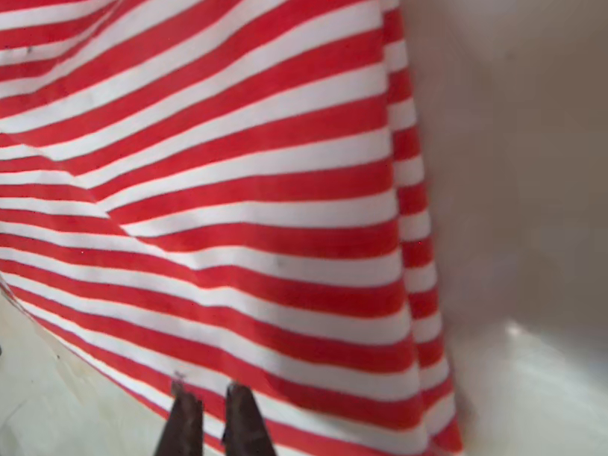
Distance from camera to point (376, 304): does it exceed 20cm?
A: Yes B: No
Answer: B
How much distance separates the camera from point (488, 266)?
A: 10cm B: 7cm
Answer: A
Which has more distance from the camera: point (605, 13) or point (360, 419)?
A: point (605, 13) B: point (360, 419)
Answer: B
